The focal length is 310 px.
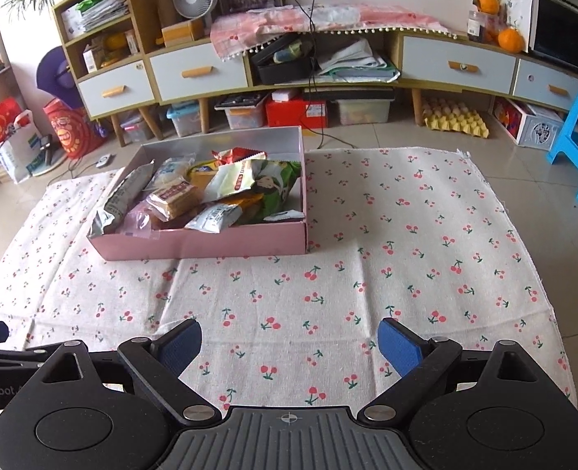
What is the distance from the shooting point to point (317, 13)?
0.862m

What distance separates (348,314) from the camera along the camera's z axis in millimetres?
265

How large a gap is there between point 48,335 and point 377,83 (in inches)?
43.83

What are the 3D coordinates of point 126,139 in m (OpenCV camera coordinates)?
(-0.775, -0.460, 1.280)

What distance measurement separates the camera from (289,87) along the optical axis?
1027 mm

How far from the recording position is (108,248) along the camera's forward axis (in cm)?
31.4

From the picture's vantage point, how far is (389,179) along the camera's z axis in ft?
1.286

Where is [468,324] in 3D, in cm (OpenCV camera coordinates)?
(16.4, 8.0, 23.9)

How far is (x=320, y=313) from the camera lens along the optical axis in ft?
0.881

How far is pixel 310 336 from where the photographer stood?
25.4cm

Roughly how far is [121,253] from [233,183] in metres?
0.155

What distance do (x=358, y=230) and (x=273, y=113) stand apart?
0.907 m

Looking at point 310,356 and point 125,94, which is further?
point 125,94

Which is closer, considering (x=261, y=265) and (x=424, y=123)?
(x=261, y=265)

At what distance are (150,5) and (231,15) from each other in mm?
339

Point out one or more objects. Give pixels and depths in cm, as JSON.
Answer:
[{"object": "cracker pack", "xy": [176, 196], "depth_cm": 29.2}, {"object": "cherry-print cloth", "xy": [372, 273], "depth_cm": 29.2}, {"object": "pale yellow-white bag", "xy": [237, 178], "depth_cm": 32.6}, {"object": "long low cabinet", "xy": [198, 73], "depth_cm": 99.0}, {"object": "shallow pink box", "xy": [206, 244], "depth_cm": 31.0}, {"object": "grey-white bag", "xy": [122, 203], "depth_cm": 31.1}]

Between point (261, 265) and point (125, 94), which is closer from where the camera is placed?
point (261, 265)

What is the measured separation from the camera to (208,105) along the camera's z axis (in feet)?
3.794
